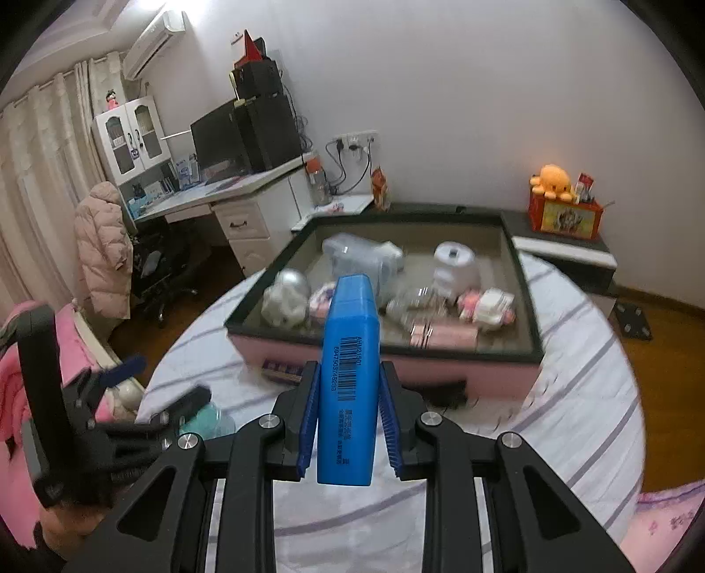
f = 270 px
### Once the image is turned upside down by a half-turn rotation, is the orange toy on the left or right of the silver ball?
left

### Considering only the orange toy and the silver ball, is the silver ball in the foreground or the background?
the foreground

### If a tracker's offset is estimated x minus true x (rightward positive), and it put the estimate on the monitor when the truth was the white roll, is the offset negative or positive?
negative

### If the image centre were the origin and the x-axis pointed left, would the monitor's x value be negative or positive?
positive

### In the camera image, the white roll is present on which side of the silver ball: right or left?
right

### In a Cartesian frame with y pointing up over the image, would subtracting the y of the silver ball from the y of the orange toy give a negative or positive number?
positive

